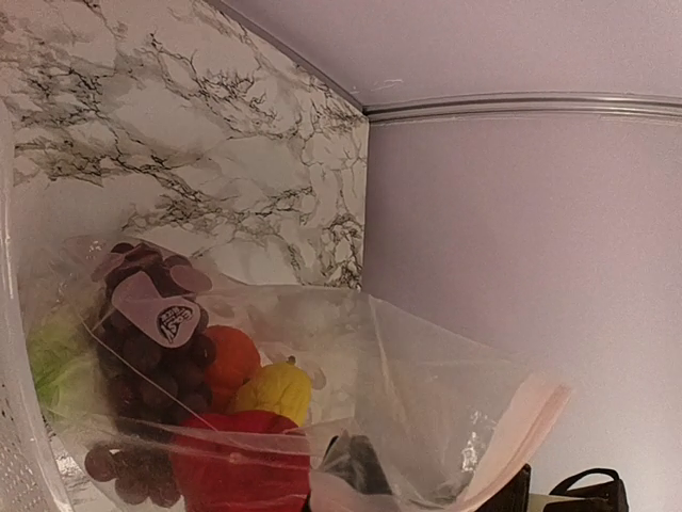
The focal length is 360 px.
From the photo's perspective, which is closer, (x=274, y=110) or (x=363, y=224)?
(x=274, y=110)

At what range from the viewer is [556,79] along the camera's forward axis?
1.536ft

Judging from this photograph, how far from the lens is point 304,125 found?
1.585 ft

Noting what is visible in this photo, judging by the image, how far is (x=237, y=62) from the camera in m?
0.36

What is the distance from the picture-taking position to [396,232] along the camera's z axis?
68.0 cm

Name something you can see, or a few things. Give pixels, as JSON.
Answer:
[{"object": "orange fruit", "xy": [229, 357]}]

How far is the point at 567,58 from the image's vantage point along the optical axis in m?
0.40

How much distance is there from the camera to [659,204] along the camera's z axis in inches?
17.79

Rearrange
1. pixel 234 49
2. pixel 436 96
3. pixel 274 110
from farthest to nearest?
pixel 436 96, pixel 274 110, pixel 234 49

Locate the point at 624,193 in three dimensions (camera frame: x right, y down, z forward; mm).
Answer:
(476, -119, 483)

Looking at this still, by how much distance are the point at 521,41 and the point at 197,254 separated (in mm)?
489

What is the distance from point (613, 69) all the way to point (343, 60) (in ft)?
1.40

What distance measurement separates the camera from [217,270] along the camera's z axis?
36.3cm

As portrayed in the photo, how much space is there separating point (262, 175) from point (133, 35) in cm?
22.2

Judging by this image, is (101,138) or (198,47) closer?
(101,138)

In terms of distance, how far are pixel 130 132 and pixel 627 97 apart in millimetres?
719

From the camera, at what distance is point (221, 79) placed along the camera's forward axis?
34.1cm

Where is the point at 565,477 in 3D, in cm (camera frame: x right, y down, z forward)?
(41.3, 40.6, 51.3)
